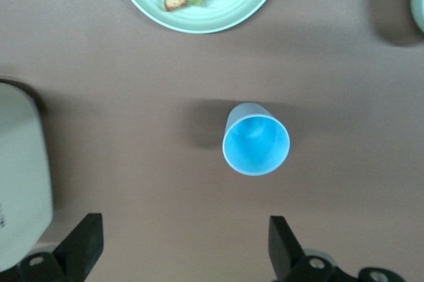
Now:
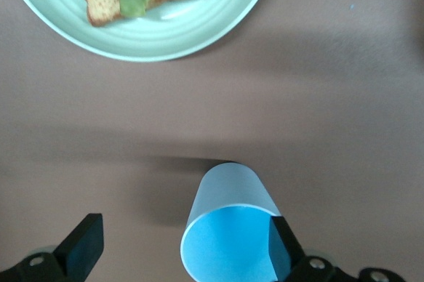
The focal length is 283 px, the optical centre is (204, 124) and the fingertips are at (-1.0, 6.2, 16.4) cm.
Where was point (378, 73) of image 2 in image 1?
[345, 42]
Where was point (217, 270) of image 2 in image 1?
[243, 160]
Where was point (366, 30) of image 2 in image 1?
[337, 14]
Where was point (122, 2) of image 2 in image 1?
out of view
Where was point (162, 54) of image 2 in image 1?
[207, 29]
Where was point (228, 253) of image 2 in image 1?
[249, 149]
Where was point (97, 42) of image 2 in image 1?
[166, 20]
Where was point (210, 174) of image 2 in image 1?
[235, 108]
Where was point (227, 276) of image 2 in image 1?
[249, 163]
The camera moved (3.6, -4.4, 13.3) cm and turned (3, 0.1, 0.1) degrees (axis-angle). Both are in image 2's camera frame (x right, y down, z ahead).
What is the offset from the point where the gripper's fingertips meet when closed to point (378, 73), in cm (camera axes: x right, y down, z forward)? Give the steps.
In image 1: (345, 42)
Lens distortion: small
With the camera's turn undone = (345, 42) rotated by (-3, -0.1, -0.1) degrees = (342, 58)
Shift in x = 342 − 378 = -36 px
Pixels from centre = 342 − 204 = 138 px
Depth = (focal length × move right − pixels from centre × move ahead) / shift = (283 × 3.6 − 138 × 13.3) / (-36) = (1018.8 − 1835.4) / (-36) = -816.6 / (-36) = 22.7 cm
Right of the camera ≈ 14.1 cm
Down from the camera ≈ -4.1 cm
Offset = (right, down, depth) − fingertips = (14.1, -4.1, 22.7) − (-1.0, 6.2, 16.4) = (15.1, -10.3, 6.3) cm
Would the fingertips close on that exact spot? no
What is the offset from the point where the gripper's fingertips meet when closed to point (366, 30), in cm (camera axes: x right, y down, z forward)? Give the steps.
In image 1: (337, 14)
Lens distortion: small
With the camera's turn undone = (337, 14) rotated by (-3, -0.1, -0.1) degrees = (334, 31)
Shift in x = 334 − 366 = -32 px
Pixels from centre = 334 − 204 = 130 px
Depth = (focal length × move right − pixels from centre × move ahead) / shift = (283 × 3.6 − 130 × 13.3) / (-32) = (1018.8 − 1729) / (-32) = -710.2 / (-32) = 22.2 cm
Right of the camera ≈ 12.9 cm
Down from the camera ≈ -7.5 cm
Offset = (right, down, depth) − fingertips = (12.9, -7.5, 22.2) − (-1.0, 6.2, 16.4) = (13.9, -13.7, 5.8) cm
Would the fingertips close on that exact spot? no
